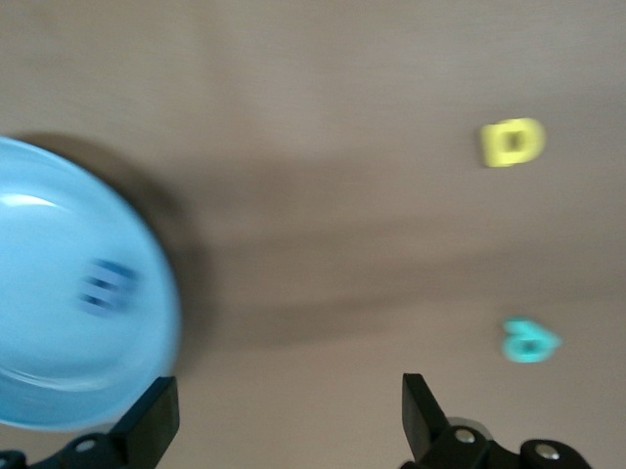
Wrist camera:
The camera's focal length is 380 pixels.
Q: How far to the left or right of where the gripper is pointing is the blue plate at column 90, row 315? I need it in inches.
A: Left by 5.6 inches
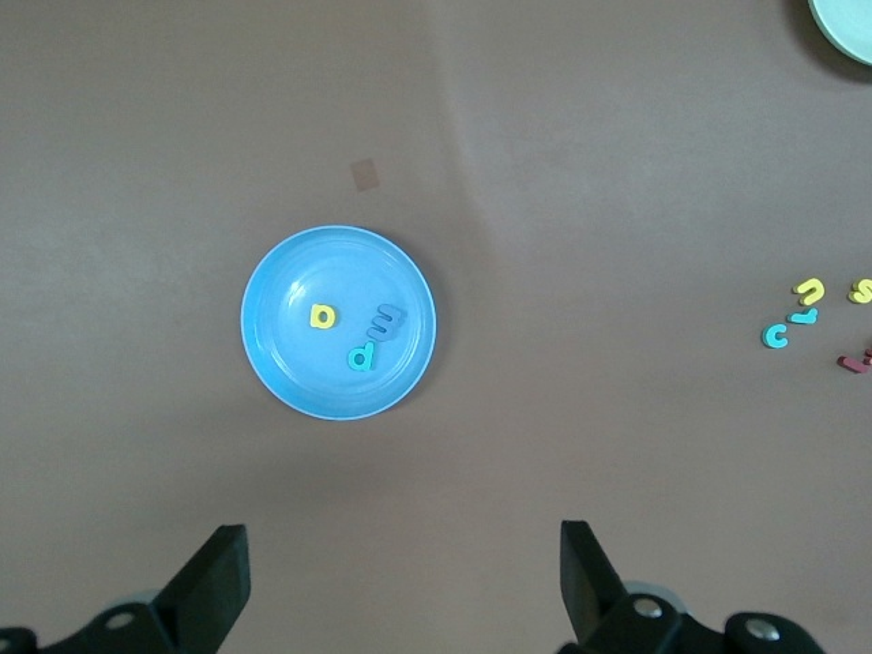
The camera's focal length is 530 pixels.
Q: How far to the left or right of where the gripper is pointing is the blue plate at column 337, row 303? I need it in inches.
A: Left by 3.8 inches
